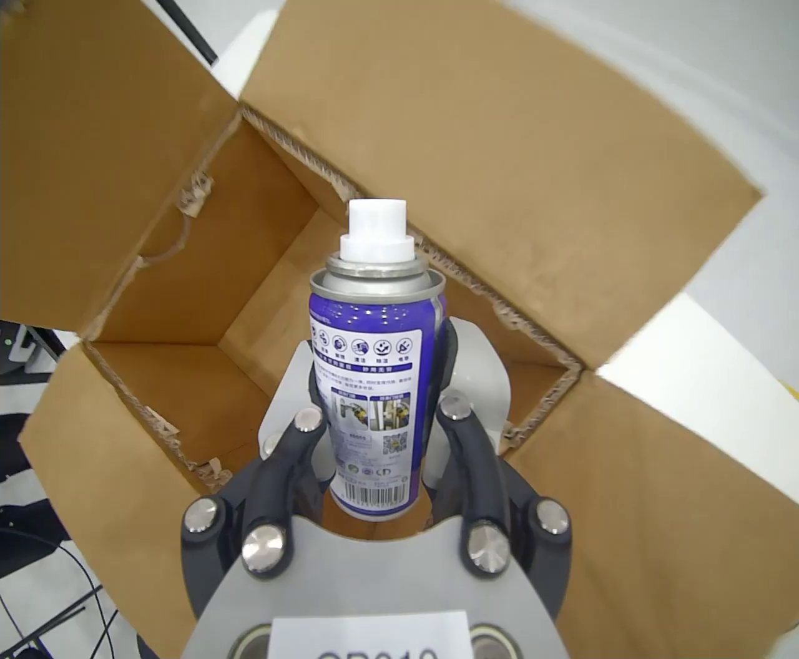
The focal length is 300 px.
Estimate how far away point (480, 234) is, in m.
0.172
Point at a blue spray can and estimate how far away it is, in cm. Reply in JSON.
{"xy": [368, 375], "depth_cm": 8.9}
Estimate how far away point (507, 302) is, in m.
0.174
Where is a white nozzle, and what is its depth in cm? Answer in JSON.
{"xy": [376, 231], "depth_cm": 8.5}
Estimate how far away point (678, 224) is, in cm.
13.9
